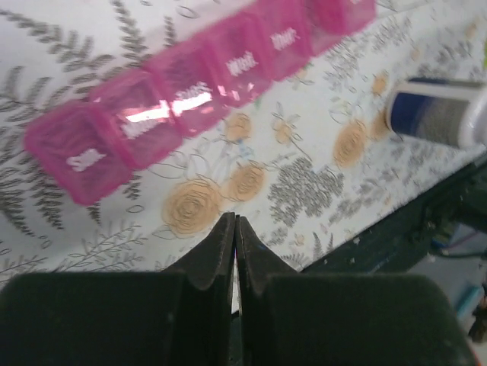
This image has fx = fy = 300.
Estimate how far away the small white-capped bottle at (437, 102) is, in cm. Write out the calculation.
Actual span ≈ 4.9 cm
Edges: (435, 142), (439, 79)
Span in the image = √((439 - 435)² + (142 - 79)²) = 63 px
Depth = focal length · actual span / span in the image = 300 · 4.9 / 63 = 23.3 cm
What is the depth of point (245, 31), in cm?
14.1
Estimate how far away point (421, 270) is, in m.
0.474
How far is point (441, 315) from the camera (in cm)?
3.2
